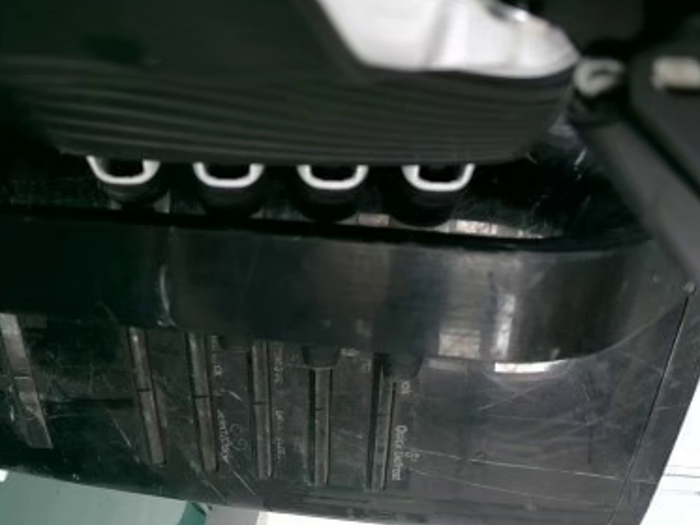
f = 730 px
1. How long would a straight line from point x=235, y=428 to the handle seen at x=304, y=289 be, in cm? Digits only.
7.0
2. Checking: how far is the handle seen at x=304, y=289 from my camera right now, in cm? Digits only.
12.3
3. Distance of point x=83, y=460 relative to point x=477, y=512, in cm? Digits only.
11.0
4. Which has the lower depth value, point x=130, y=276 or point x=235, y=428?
point x=130, y=276
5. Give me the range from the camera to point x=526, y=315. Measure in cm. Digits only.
12.4
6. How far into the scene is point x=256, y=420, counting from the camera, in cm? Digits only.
17.5
